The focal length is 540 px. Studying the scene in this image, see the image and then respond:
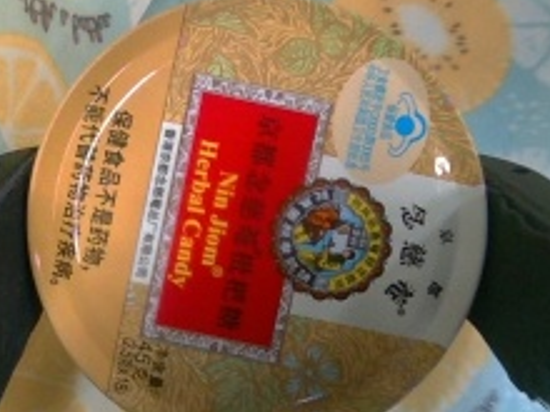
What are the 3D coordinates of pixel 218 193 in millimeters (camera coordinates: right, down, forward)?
(-8, -2, 74)

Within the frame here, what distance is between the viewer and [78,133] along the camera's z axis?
0.07 m

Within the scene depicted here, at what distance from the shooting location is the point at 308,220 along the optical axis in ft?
0.25

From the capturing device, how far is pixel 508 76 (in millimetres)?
150

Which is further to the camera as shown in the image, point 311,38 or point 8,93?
point 8,93

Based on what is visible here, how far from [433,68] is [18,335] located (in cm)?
11.8

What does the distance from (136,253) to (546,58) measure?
129 millimetres

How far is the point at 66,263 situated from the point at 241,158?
28mm

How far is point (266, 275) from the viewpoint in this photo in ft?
0.24

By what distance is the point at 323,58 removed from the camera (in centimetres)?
7.8

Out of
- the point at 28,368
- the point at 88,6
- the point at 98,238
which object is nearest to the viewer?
the point at 98,238

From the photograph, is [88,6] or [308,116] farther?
[88,6]

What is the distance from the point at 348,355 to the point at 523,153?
0.300 ft

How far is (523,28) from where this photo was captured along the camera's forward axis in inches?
6.13

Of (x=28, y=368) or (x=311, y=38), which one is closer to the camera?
(x=311, y=38)

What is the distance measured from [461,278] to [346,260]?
1.6 cm

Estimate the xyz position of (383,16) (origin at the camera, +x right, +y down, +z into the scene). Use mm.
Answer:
(28, -49, 148)

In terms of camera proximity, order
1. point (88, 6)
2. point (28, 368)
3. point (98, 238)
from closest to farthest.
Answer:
point (98, 238), point (28, 368), point (88, 6)

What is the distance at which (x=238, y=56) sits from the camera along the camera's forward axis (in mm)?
76

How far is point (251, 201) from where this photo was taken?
0.07 meters

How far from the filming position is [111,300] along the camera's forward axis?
72mm

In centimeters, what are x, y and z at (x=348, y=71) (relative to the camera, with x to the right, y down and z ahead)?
(1.0, -1.9, 7.8)

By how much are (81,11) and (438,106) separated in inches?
3.64
